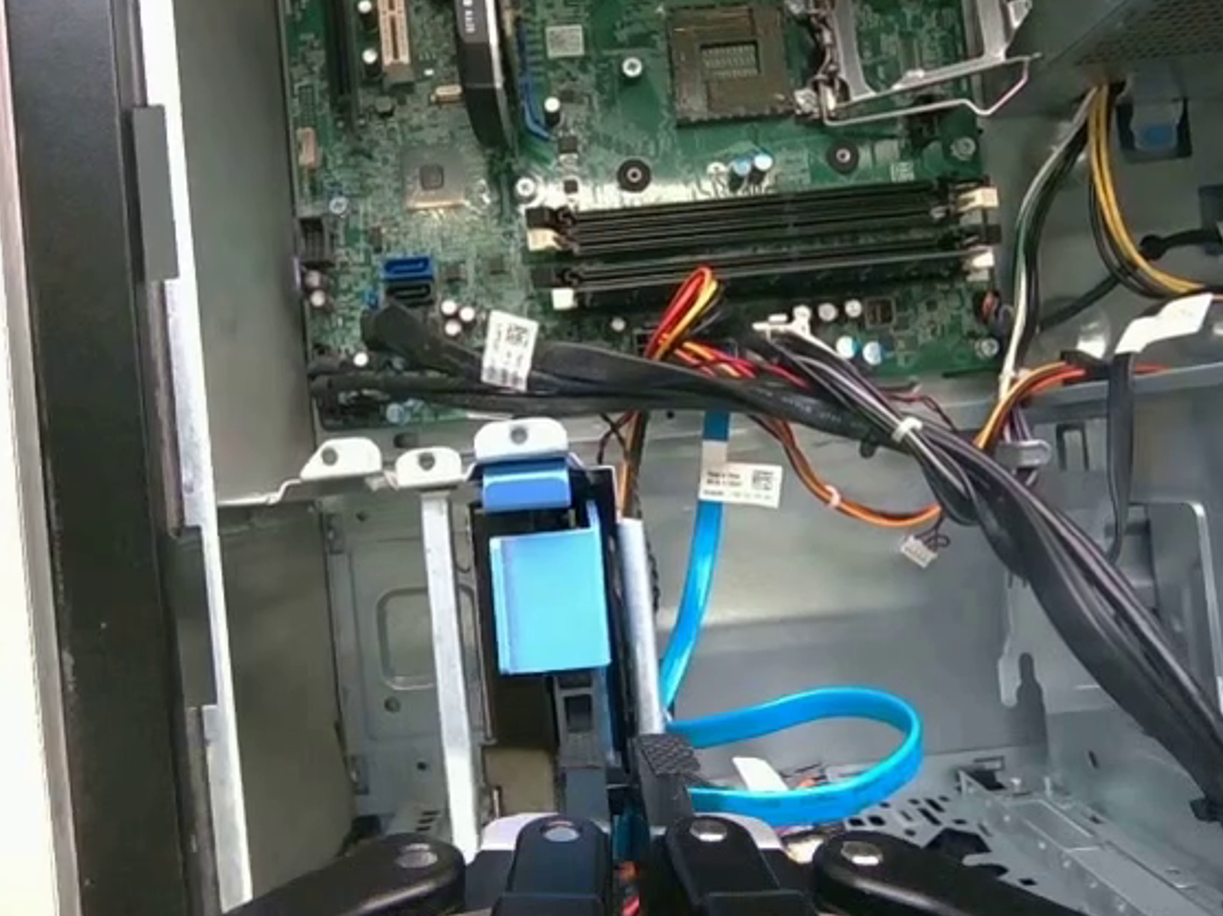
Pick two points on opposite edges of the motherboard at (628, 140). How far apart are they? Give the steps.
True span ≈ 24.3 cm
Edge pixels: (293, 140), (978, 140)
Apparent span = 978 - 293 = 685 px
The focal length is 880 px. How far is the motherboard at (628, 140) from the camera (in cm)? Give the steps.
Depth = focal length * true span / apparent span = 880 * 24.3 / 685 = 31.2 cm
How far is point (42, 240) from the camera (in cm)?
15.0
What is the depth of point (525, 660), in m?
0.17
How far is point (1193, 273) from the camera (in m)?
0.32
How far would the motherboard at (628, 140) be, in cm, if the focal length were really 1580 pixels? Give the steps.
Depth = focal length * true span / apparent span = 1580 * 24.3 / 685 = 56.0 cm
